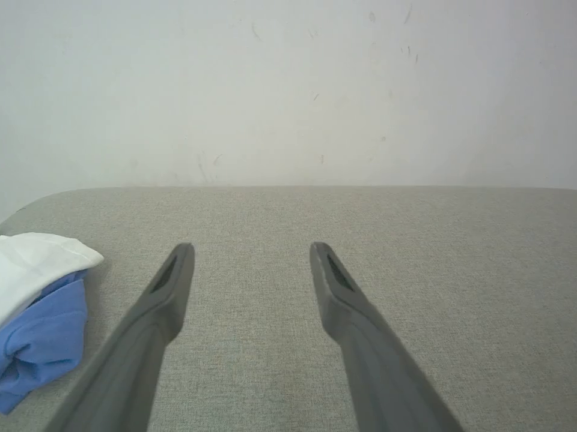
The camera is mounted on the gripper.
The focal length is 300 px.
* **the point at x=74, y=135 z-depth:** 22.1 inches
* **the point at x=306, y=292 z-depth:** 11.4 inches
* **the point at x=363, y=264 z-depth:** 13.0 inches
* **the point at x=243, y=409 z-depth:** 8.2 inches
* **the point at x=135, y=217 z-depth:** 15.5 inches
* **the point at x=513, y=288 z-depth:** 12.5 inches
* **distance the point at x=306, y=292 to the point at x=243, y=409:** 4.5 inches
